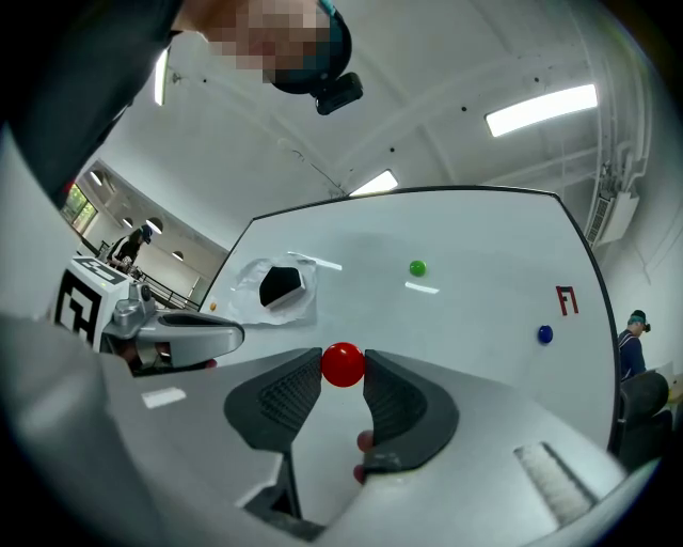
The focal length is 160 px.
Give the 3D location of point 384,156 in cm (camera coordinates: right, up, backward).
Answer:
(60.5, 167.4, -203.3)

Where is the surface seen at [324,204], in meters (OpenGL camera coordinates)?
(-0.066, 0.234, -0.544)

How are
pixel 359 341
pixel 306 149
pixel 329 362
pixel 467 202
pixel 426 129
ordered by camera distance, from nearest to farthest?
pixel 329 362, pixel 359 341, pixel 467 202, pixel 426 129, pixel 306 149

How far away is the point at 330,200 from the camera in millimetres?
549

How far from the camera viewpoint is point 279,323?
328mm

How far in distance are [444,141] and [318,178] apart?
1876 millimetres

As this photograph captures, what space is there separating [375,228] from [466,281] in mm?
238

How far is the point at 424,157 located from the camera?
6.087 feet

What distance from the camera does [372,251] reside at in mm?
355

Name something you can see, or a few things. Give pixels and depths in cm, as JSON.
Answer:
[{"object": "small red ball magnet", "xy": [342, 364], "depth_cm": 10.2}]

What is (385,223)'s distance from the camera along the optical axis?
0.39 m

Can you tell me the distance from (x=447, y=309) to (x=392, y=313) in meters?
0.09

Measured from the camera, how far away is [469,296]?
0.756ft

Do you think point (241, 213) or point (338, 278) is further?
point (241, 213)

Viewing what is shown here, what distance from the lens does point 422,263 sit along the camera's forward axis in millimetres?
286

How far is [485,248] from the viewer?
258 millimetres

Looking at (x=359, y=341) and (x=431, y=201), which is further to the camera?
(x=431, y=201)

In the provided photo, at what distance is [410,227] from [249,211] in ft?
12.02
